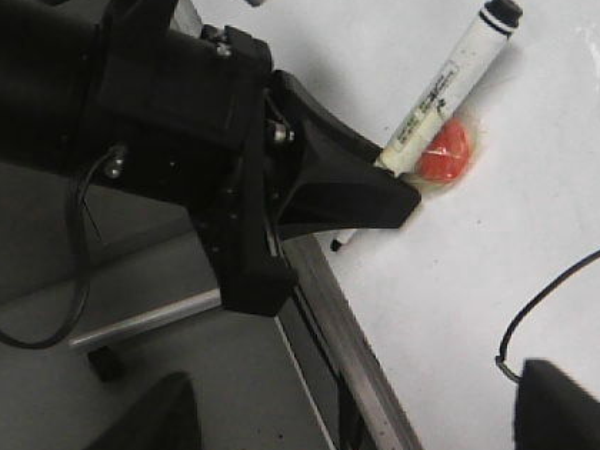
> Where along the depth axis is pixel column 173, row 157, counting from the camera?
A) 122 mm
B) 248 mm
B
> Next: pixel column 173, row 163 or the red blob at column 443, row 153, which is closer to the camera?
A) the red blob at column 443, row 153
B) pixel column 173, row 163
B
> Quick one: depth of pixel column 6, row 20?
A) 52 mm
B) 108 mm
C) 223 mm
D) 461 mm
C
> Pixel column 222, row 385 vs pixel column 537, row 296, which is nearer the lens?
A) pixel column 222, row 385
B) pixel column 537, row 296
B
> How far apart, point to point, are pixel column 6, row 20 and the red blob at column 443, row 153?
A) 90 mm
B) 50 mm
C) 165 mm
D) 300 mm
C
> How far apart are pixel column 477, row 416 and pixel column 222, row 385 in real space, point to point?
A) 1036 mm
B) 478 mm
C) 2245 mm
A
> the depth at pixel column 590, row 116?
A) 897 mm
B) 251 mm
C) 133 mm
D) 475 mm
B
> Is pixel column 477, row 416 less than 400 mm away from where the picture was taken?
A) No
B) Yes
B
